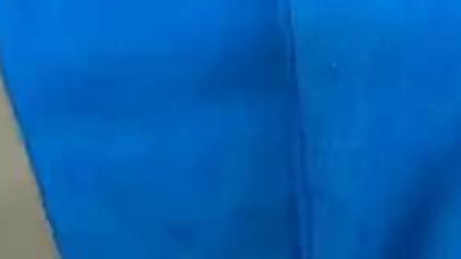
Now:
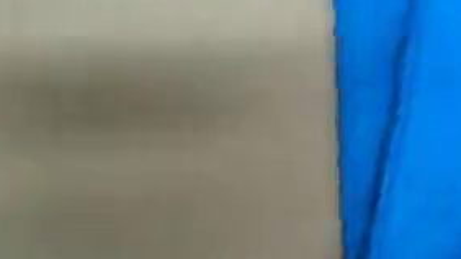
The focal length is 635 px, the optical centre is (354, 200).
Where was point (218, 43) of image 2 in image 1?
out of view
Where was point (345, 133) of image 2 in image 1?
[47, 211]
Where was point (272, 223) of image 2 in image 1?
out of view
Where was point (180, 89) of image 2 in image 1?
out of view
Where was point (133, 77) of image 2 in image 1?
out of view
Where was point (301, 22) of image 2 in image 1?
out of view
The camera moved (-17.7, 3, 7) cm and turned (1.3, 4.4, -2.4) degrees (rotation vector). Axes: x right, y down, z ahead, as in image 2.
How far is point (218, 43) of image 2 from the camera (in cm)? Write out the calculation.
Same point in image 1: out of view, so can't triangulate
Estimated depth ≈ 21.8 cm
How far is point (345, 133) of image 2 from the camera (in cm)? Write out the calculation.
Same point in image 1: (47, 211)
Lens distortion: small
With the camera's turn undone = (47, 211) rotated by (-1.3, -4.4, 2.4) degrees = (-16, 212)
Disparity in x = -16 - 345 = -361 px
Pixels from centre = -16 - 354 = -370 px
Depth = (focal length · move right - pixels from centre · move ahead) / disparity = (635 · (-17.7) - (-370) · 7) / (-361) = (-11239.5 - (-2590)) / (-361) = -8649.5 / (-361) = 24.0 cm
